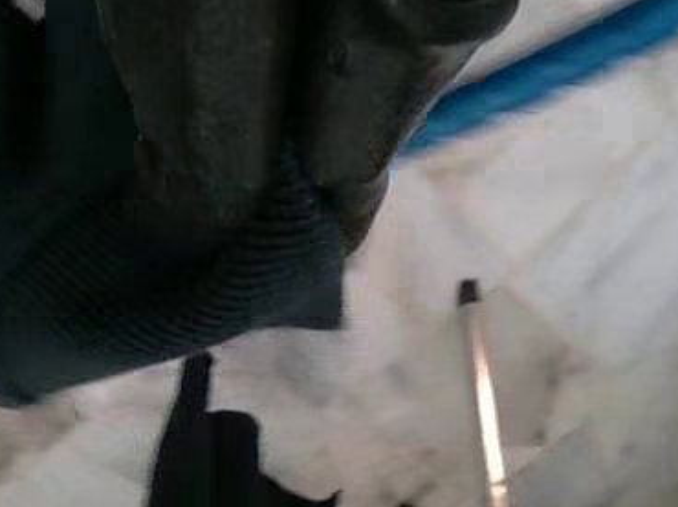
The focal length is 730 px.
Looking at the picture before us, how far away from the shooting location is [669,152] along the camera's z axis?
97.3 cm

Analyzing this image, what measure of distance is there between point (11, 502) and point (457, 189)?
822mm

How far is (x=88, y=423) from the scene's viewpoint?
1028 millimetres

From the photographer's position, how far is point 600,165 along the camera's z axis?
961 mm

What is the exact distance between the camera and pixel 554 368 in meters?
1.096

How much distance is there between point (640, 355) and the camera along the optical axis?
1112 mm

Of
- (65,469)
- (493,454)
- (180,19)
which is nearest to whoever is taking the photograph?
(180,19)

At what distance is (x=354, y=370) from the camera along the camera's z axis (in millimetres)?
1032

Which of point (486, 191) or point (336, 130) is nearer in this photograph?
point (336, 130)

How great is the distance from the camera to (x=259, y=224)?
0.256 feet

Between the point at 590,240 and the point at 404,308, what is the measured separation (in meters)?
0.255

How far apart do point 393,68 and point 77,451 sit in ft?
3.636

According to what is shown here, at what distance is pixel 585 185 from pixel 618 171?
43 mm

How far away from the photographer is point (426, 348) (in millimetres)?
1036

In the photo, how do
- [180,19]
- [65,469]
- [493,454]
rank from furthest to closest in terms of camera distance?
[65,469]
[493,454]
[180,19]

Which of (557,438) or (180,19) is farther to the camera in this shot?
(557,438)

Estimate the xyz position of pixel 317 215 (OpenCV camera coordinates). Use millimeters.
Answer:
(-2, -4, 80)

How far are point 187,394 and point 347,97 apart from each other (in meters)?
0.744

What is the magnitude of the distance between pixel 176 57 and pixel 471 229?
3.043ft

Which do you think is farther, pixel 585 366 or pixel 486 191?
pixel 585 366

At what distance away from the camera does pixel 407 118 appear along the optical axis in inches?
2.74

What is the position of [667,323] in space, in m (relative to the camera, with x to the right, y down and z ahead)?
(0.457, 0.100, 1.093)

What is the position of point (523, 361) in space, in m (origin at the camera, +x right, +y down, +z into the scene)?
(0.258, 0.155, 1.080)
